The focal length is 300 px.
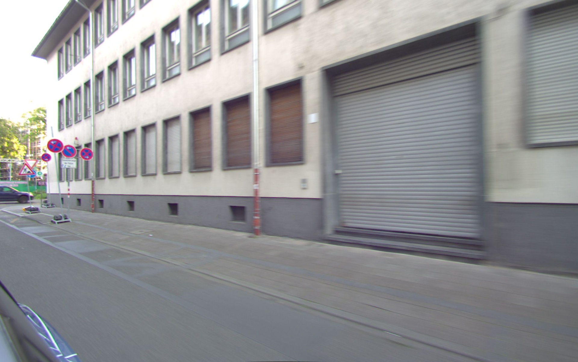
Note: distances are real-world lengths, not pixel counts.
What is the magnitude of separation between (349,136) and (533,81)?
10.6 ft

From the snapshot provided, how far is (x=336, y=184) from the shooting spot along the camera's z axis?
6.94 metres

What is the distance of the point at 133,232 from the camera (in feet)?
32.9

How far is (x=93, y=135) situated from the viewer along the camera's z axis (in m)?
16.3

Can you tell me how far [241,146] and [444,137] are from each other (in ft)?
17.3

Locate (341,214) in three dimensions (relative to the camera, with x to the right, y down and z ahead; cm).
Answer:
(131, 77, 688)

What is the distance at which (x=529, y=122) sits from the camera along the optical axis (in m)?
4.43

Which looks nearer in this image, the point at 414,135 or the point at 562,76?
the point at 562,76

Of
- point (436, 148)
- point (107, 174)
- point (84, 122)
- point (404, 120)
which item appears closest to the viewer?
point (436, 148)

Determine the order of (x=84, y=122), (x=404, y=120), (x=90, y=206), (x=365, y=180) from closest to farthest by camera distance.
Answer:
(x=404, y=120)
(x=365, y=180)
(x=90, y=206)
(x=84, y=122)

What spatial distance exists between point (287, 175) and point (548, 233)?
4.94 metres

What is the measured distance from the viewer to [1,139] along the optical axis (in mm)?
58017

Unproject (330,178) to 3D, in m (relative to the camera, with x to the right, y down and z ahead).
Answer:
(1.05, -0.04, 6.89)

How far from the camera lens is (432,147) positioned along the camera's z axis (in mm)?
5657

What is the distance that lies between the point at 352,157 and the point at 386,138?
85 centimetres

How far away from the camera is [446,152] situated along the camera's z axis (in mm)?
5507

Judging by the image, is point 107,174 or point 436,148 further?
point 107,174

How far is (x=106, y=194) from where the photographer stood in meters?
15.1

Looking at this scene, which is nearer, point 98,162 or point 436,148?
point 436,148

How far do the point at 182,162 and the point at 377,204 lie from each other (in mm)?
7024

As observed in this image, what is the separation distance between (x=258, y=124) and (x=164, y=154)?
5.20m

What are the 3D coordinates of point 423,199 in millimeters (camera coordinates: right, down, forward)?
(2652, 367, 5748)

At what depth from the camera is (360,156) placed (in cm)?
658
